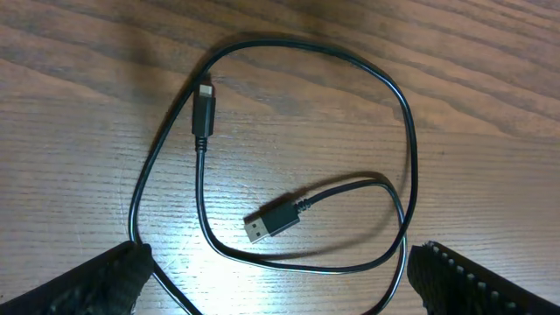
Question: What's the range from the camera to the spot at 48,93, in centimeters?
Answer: Depth: 13.8 cm.

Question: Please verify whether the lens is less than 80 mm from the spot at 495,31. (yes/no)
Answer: no

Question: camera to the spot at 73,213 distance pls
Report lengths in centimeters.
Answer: Somewhere near 15.6 cm.

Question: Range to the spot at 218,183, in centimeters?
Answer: Somewhere near 17.1 cm.

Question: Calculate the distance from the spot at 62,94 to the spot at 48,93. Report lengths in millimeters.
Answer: I'd say 6 mm.

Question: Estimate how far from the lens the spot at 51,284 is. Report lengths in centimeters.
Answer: That's 6.4 cm.

